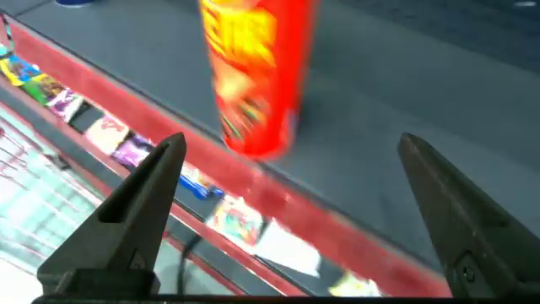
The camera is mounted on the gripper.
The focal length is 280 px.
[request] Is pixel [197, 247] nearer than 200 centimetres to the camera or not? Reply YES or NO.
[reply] YES
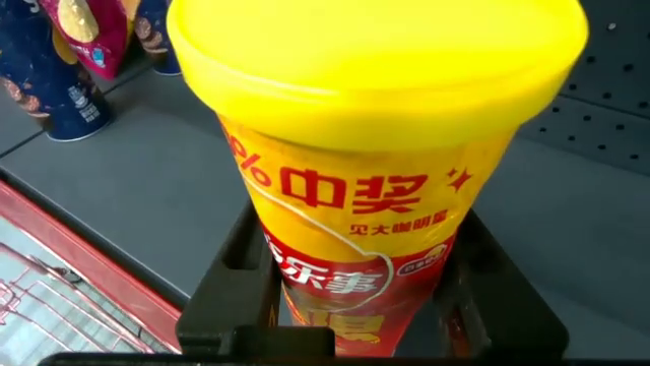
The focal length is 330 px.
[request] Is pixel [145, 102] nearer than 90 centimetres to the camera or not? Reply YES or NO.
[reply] YES
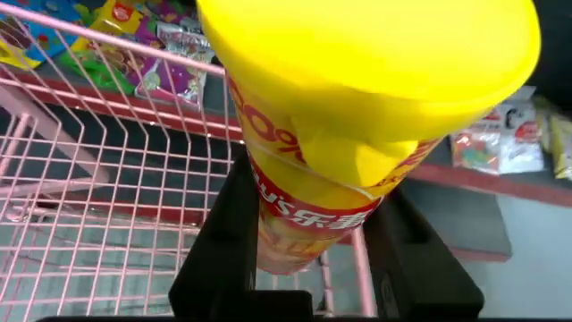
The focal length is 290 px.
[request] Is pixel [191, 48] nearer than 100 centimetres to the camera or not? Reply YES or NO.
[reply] YES
